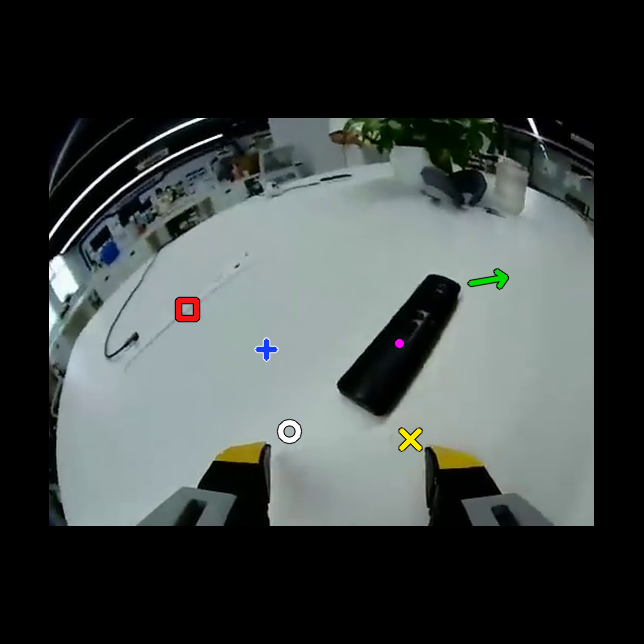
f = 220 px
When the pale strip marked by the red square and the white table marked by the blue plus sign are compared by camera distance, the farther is the pale strip.
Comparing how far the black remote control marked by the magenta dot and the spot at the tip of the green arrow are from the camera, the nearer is the black remote control marked by the magenta dot.
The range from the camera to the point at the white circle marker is 5.6 in.
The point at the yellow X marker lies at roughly 4.8 in from the camera.
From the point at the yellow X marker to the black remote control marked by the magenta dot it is 2.8 in.
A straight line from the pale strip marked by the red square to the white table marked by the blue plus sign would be 6.7 in long.
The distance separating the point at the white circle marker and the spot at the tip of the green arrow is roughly 11.5 in.
